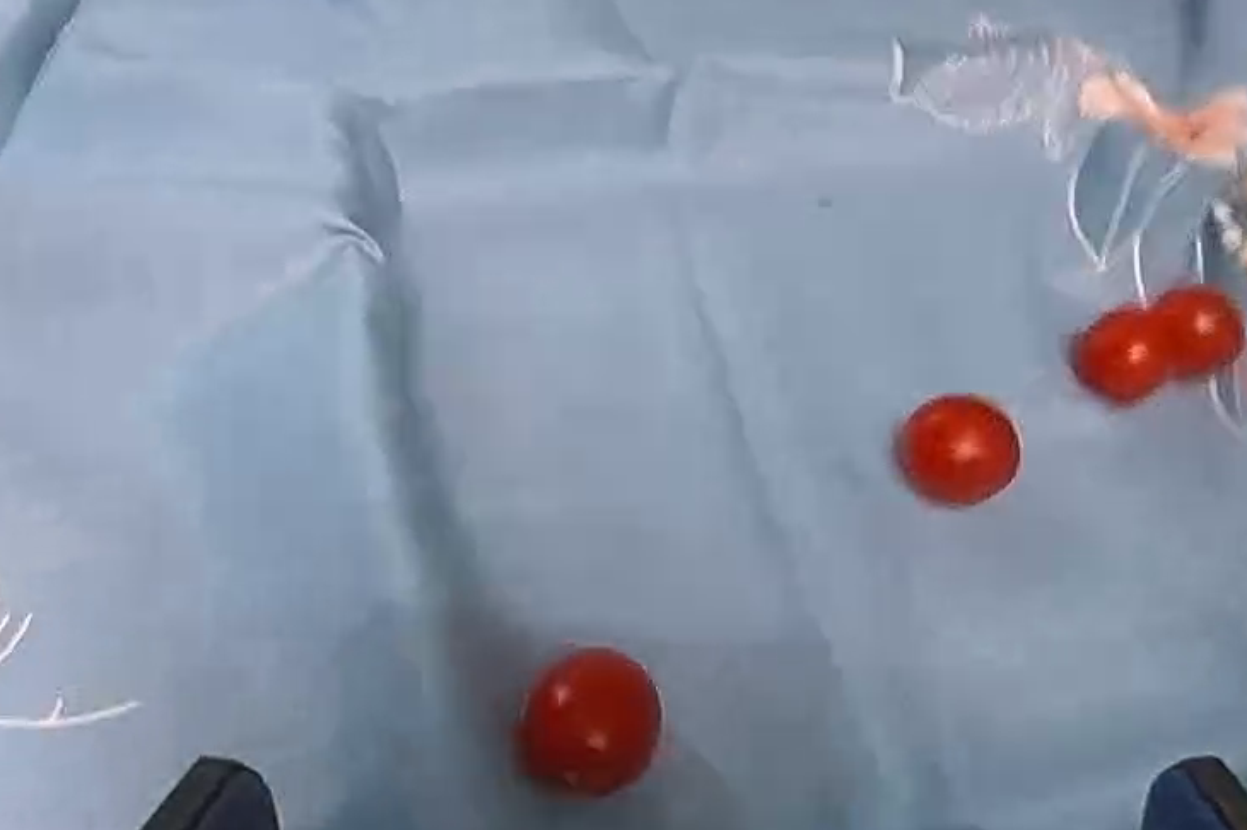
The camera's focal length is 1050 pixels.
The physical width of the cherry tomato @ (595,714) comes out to 2.5 centimetres.
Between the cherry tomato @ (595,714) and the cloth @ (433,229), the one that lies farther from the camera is the cloth.
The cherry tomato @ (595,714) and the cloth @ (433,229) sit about 17.1 centimetres from each other.
